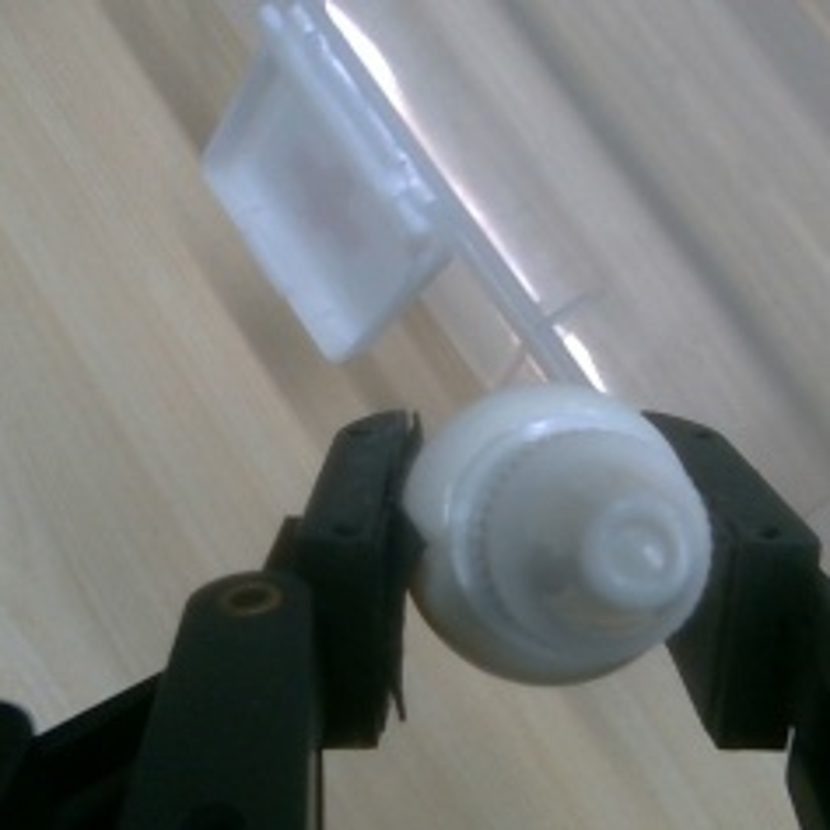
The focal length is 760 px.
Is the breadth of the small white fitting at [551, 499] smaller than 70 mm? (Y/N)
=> Y.
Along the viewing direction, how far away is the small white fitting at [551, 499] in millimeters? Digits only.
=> 73
